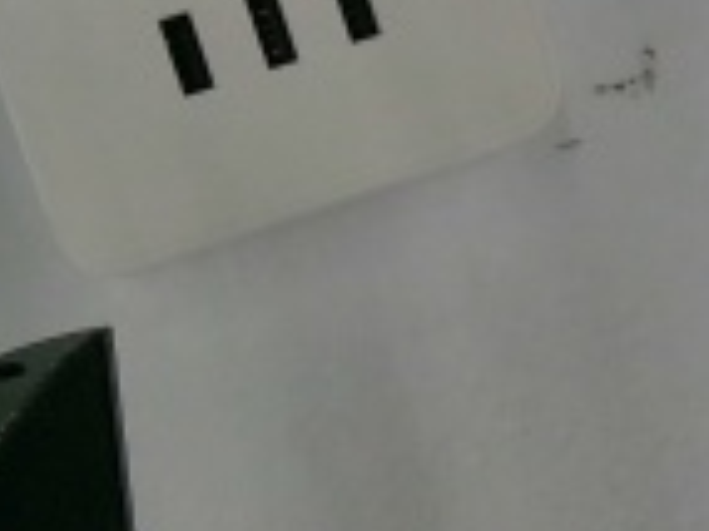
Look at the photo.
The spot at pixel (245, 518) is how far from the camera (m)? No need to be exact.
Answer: Roughly 0.20 meters.
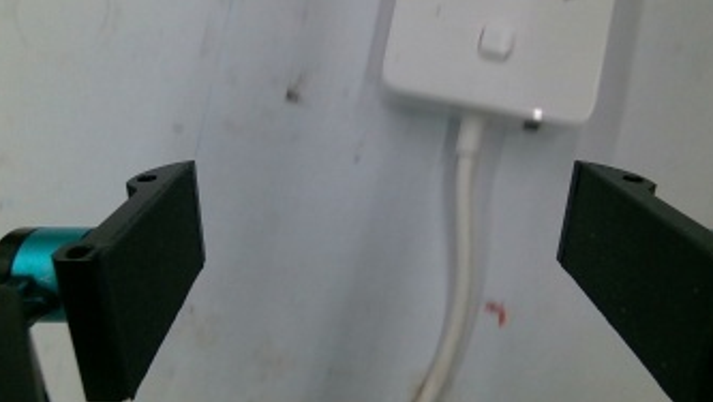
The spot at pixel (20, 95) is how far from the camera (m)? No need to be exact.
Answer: Roughly 0.22 meters.
